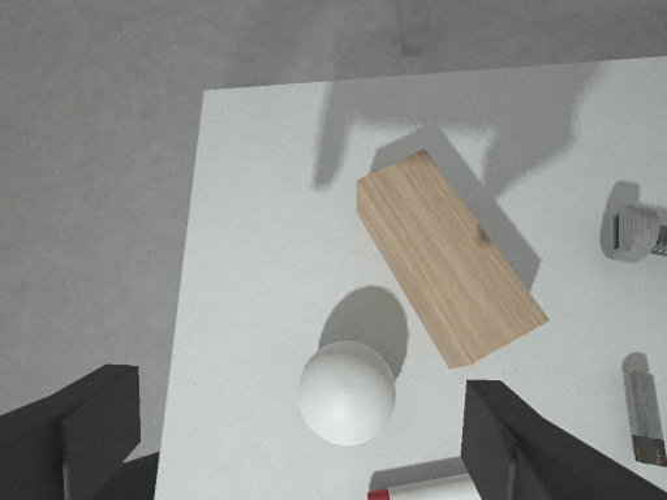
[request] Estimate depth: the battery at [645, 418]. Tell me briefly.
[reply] From the lens, the battery at [645, 418] is about 211 millimetres away.
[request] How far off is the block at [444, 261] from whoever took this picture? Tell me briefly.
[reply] Relative to the camera, the block at [444, 261] sits at a depth of 216 millimetres.
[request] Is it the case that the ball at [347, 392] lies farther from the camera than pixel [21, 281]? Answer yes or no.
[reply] No.
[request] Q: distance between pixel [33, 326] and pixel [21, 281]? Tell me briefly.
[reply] Measured point to point, pixel [33, 326] and pixel [21, 281] are 153 millimetres apart.
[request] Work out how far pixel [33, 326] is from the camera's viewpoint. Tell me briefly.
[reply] From the viewpoint of this photo, pixel [33, 326] is 1029 millimetres away.
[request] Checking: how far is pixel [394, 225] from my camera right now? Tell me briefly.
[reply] Pixel [394, 225] is at a depth of 226 millimetres.
